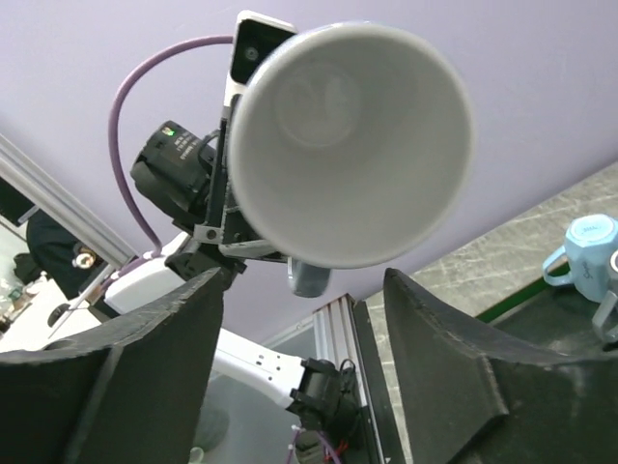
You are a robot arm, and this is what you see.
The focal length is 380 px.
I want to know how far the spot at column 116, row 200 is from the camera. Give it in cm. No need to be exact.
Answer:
71
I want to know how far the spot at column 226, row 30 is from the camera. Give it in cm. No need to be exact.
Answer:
58
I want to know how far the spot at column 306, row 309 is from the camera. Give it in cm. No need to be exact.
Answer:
89
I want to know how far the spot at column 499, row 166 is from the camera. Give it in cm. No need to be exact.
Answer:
72
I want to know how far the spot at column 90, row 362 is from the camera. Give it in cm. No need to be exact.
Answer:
6
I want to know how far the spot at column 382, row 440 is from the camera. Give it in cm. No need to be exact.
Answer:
58
